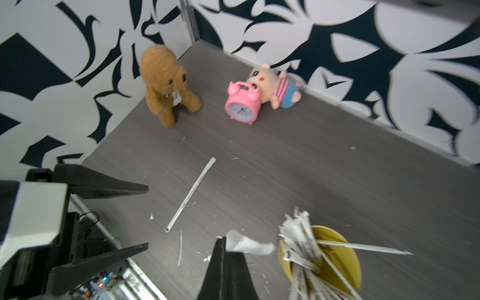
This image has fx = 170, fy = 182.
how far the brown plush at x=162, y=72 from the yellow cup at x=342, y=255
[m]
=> About 0.540 m
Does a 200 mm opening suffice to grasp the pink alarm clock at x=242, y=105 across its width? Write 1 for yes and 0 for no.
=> 1
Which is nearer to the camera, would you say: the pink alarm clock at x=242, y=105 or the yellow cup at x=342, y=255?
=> The yellow cup
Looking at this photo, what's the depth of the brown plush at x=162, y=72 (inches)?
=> About 16.6 in
